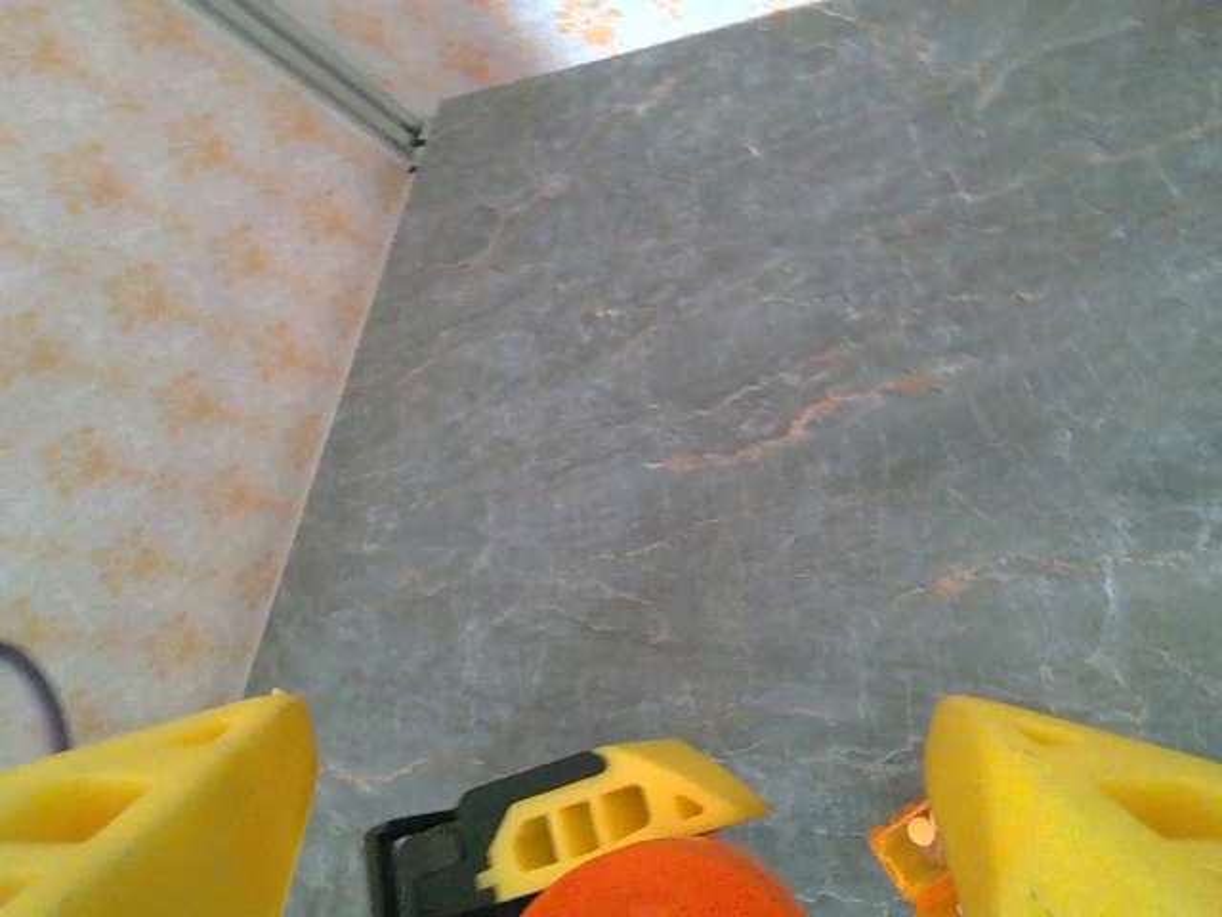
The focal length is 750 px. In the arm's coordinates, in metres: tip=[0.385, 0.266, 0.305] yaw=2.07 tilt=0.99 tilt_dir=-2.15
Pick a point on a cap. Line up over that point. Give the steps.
Cap: at (638, 881)
Where the gripper would land: (1023, 738)
Gap right in the image ≈ -0.010 m
Gap up in the image ≈ -0.020 m
Image right, in the arm's axes = (cos(yaw), sin(yaw)) = (cos(2.07), sin(2.07)) = (-0.479, 0.878)
Image up, in the arm's axes = (-sin(yaw), cos(yaw)) = (-0.878, -0.479)
Move = gap right · image right + gap up · image up = -0.010 · (-0.479, 0.878) + (-0.020) · (-0.878, -0.479) = (0.022, 0.001) m
New position = tip + move = (0.385, 0.266) + (0.022, 0.001) = (0.407, 0.267) m
Length of the move = √(0.022² + 0.001²) = 0.022 m
Lined up to begin with (within 0.02 m)? 0.022 ≥ 0.02, so no
